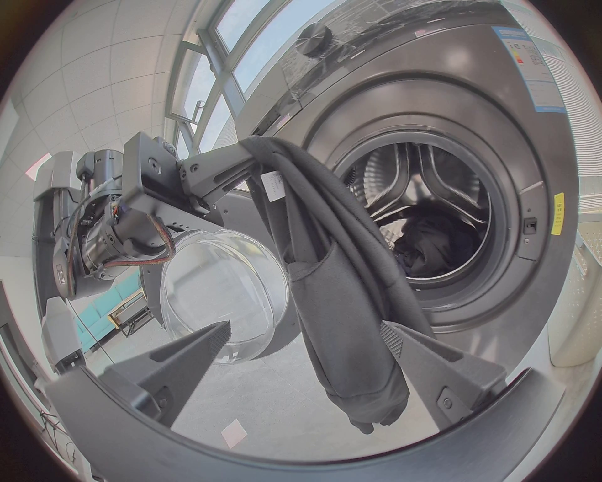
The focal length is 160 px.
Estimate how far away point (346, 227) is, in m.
0.107
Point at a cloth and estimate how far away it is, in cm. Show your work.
Pixel: (348, 281)
Endpoints: (291, 291), (392, 254)
Size in the image = √((392 − 291)² + (291 − 254)²) = 108 px
True size ≈ 7.4 cm
Depth = focal length × true size ÷ size in the image = 160 × 7.4 ÷ 108 = 11.0 cm
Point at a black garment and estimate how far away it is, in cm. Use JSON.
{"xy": [435, 245], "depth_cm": 28.9}
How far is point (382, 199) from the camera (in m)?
0.493
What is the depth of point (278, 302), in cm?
35.3
